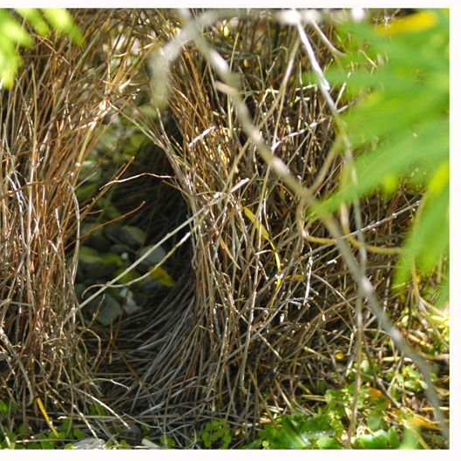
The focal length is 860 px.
### Depth to the bower entrance, please. Answer in a sentence.
In this image, the depth of the bower entrance is roughly 101.4 centimeters.

### how far away is the spot at pixel x=53, y=314 from the bower entrance at x=138, y=268
Answer in a sentence.
The distance from the bower entrance at x=138, y=268 to the spot at pixel x=53, y=314 is 20.3 centimeters.

### How far does the spot at pixel x=192, y=59 sit from the spot at pixel x=38, y=45? Answer in a sentence.
The actual distance between the spot at pixel x=38, y=45 and the spot at pixel x=192, y=59 is close to 15.1 centimeters.

### Can you tell how far the spot at pixel x=53, y=314 is from the camera? Answer in a sentence.
The camera is separated from the spot at pixel x=53, y=314 by 83.5 centimeters.

### What's the depth to the spot at pixel x=192, y=59? Use a full sentence.
The camera's distance to the spot at pixel x=192, y=59 comes out to 83.4 centimeters.

### Looking at this photo, what's the depth of the spot at pixel x=38, y=45? Answer in a sentence.
The distance from the camera to the spot at pixel x=38, y=45 is 79.3 centimeters.

